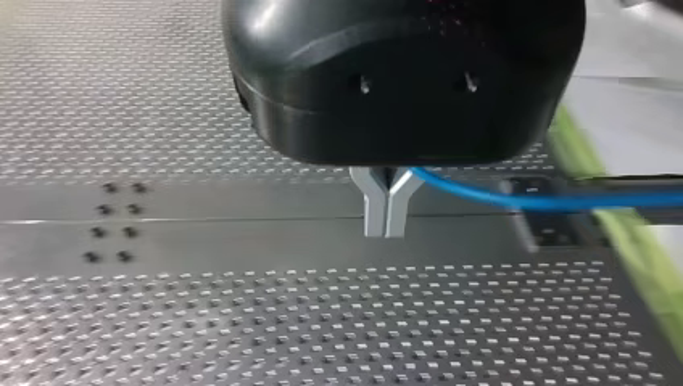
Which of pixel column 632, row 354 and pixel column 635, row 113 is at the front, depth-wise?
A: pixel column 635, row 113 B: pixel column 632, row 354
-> B
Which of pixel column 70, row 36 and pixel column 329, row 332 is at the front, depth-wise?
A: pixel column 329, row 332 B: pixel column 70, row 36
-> A
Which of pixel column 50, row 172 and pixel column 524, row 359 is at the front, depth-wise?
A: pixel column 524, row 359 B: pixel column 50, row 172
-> A
